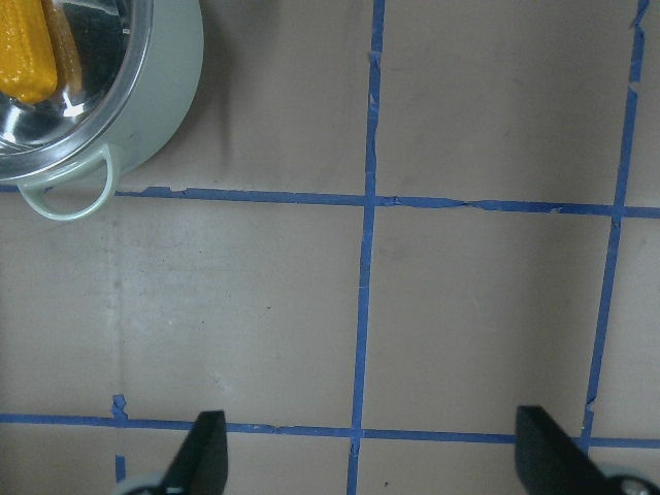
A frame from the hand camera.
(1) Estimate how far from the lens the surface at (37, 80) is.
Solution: 36.0 centimetres
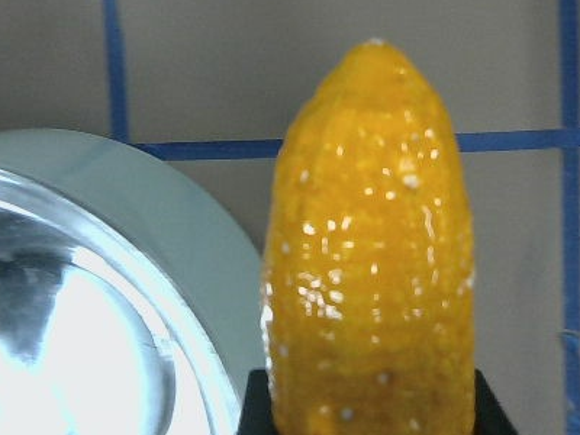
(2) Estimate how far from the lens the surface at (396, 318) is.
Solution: 11.9 centimetres
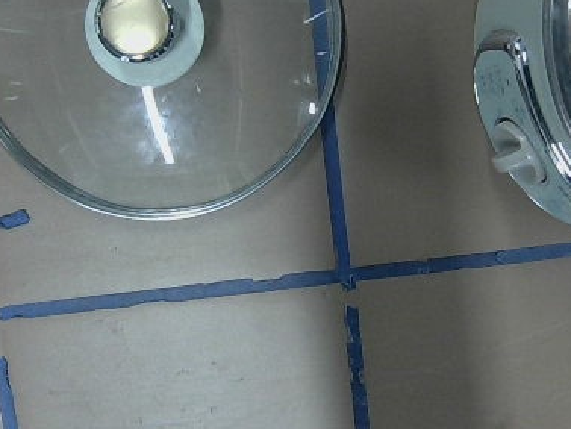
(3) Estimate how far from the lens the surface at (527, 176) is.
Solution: 36.7 centimetres
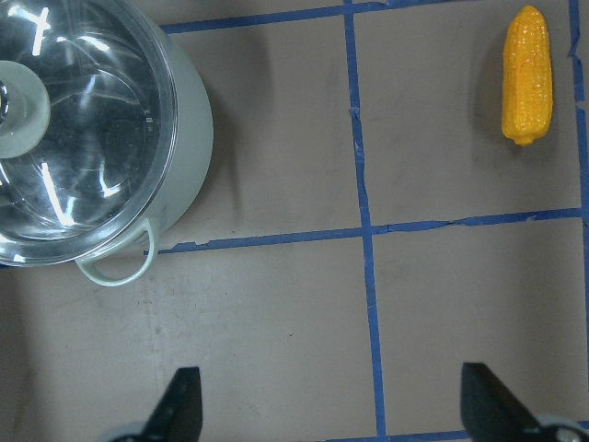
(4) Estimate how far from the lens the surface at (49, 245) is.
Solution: 34.9 centimetres
